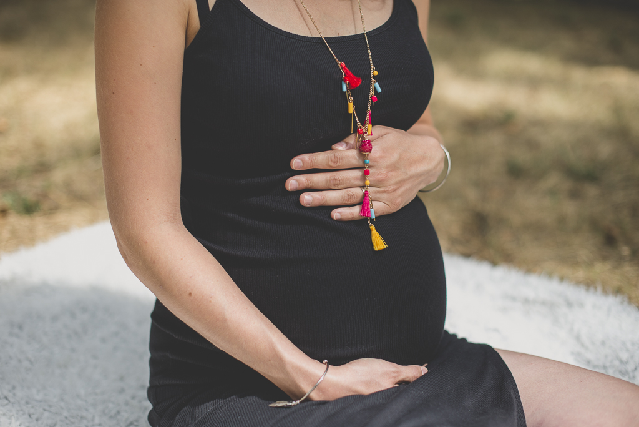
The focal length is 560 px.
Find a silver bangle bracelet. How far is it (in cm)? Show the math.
Location: (305, 396)
Edge pixels: (273, 407), (327, 371)
Size in pixels = √((327 − 273)² + (407 − 371)²) = 65 px
True size ≈ 6.0 cm
Depth = focal length × true size ÷ size in pixels = 560 × 6.0 ÷ 65 = 51.7 cm
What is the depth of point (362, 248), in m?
0.552
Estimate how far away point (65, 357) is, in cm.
76.7
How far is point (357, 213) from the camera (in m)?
0.561
